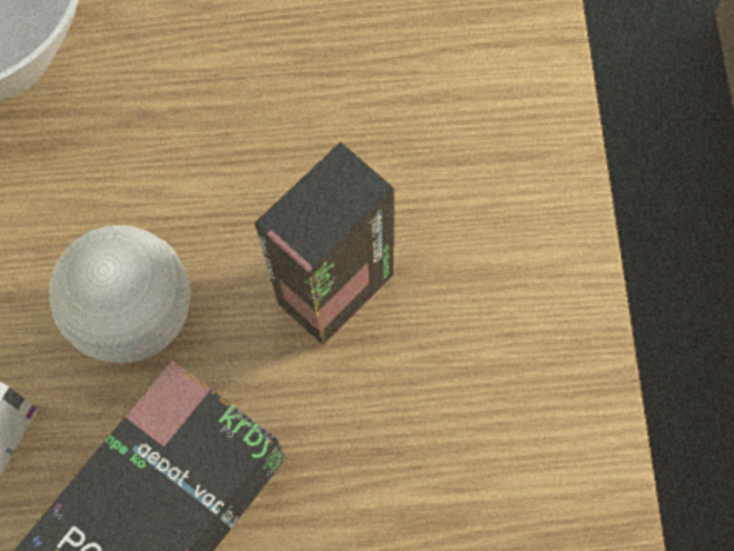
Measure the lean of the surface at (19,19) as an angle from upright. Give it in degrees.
90 degrees
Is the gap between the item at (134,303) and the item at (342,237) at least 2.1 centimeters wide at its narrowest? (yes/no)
yes
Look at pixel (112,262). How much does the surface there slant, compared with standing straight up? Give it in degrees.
81 degrees
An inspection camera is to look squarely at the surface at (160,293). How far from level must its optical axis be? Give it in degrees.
39 degrees
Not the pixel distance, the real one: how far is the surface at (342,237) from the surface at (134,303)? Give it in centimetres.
10.8 centimeters
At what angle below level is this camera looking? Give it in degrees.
69 degrees
